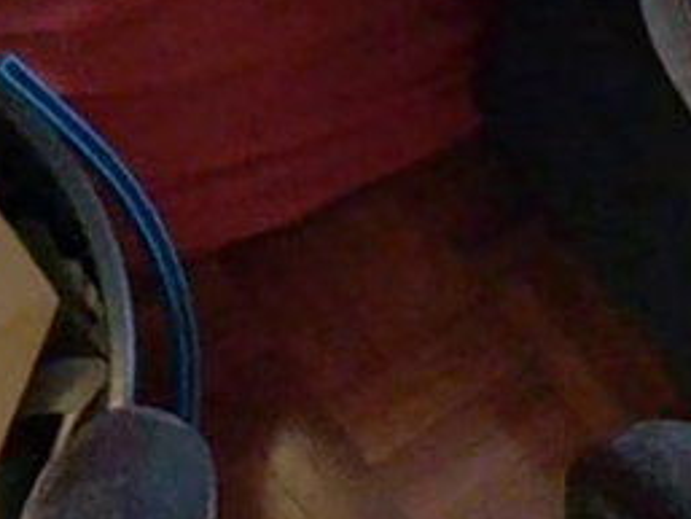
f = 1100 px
Operator: For pixel (297, 44) and the parquet floor at (415, 388), which is farther from the camera?
Robot: the parquet floor at (415, 388)
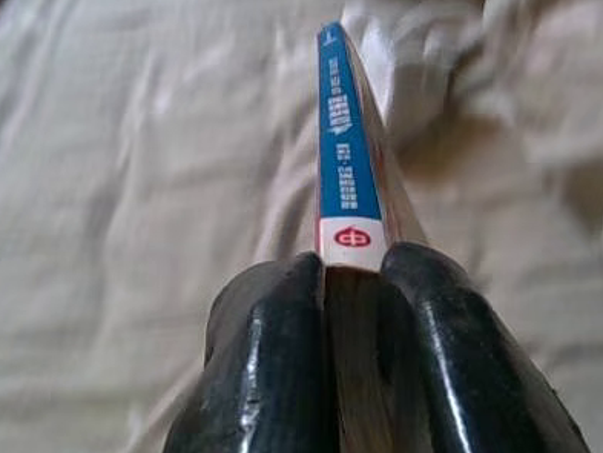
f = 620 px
Operator: For the thin book at (349, 177) and pixel (376, 260), which is farther from the camera?
Robot: the thin book at (349, 177)
